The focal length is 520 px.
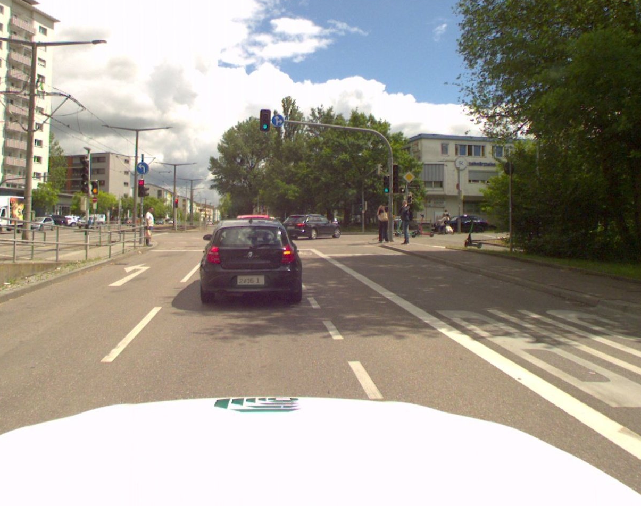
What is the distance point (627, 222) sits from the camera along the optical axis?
16.9 metres

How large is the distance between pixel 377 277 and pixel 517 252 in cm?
603

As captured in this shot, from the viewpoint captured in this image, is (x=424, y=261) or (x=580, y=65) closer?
(x=580, y=65)

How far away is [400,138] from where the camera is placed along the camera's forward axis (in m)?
53.6

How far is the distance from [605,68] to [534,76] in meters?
1.11

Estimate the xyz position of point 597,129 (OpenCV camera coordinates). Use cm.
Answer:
(635, -289, 1287)

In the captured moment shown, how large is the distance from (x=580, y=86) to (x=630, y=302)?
18.1 ft

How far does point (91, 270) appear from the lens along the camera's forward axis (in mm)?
13002

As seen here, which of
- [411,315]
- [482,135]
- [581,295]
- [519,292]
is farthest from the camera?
[482,135]

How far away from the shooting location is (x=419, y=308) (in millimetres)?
8504

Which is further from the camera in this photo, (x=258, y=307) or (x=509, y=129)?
(x=509, y=129)

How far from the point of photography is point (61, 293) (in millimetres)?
9289

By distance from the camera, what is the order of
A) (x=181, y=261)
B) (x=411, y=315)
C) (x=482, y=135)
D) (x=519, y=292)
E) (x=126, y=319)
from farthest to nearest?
1. (x=482, y=135)
2. (x=181, y=261)
3. (x=519, y=292)
4. (x=411, y=315)
5. (x=126, y=319)

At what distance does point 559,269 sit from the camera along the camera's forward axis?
13.1 meters

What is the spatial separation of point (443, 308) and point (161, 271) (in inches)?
291

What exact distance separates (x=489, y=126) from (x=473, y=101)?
3.87 ft

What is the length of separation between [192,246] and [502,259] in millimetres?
12922

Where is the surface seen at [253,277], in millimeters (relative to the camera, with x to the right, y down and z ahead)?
(-1088, 367, 8015)

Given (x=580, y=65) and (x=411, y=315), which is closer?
(x=411, y=315)

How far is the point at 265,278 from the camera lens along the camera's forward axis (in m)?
7.98

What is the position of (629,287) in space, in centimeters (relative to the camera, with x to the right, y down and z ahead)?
(539, 56, 1019)

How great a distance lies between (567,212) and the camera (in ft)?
54.3

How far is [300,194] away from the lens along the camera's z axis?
58.6 meters
